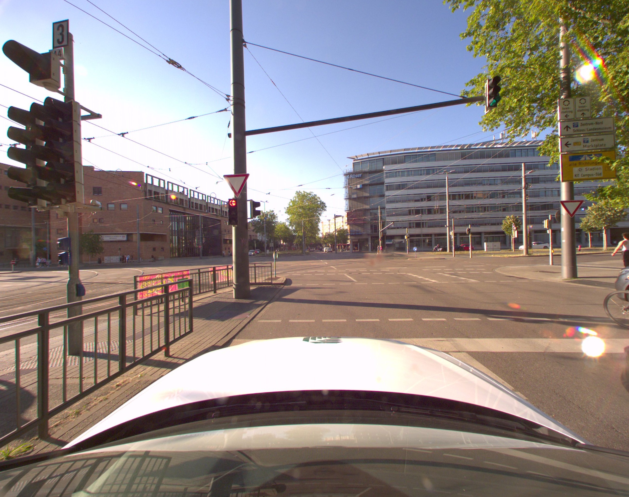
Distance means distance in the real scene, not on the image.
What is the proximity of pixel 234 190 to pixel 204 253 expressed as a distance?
7018cm

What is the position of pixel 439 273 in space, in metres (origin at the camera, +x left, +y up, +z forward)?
(-6.74, -1.47, 13.12)

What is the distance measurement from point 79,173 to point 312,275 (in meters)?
11.1

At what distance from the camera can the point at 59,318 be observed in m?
6.05

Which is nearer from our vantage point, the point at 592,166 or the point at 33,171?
the point at 33,171

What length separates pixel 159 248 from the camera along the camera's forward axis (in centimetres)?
5765

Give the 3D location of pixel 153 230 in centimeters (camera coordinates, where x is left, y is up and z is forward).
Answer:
(3948, 387, 5598)

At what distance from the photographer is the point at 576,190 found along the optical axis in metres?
56.9

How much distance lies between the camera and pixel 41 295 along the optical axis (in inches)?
390

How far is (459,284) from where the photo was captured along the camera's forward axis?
9475 millimetres

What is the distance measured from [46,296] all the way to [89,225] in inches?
2292

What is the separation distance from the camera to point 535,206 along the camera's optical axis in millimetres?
56975

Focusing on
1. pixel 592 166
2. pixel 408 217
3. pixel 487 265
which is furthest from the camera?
pixel 408 217

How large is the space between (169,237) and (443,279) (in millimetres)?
67460

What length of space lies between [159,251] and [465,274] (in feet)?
213

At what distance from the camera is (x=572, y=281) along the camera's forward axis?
9.64 meters

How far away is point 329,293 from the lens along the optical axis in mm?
8032

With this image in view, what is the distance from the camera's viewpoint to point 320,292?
8.28 meters

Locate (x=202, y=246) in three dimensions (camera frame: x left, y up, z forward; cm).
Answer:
(3432, 29, 6964)

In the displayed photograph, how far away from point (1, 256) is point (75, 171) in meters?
81.2

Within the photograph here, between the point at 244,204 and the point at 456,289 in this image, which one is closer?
the point at 244,204

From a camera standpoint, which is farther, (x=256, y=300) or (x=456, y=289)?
(x=456, y=289)

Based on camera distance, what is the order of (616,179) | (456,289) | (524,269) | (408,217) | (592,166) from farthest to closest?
(408,217)
(524,269)
(616,179)
(592,166)
(456,289)
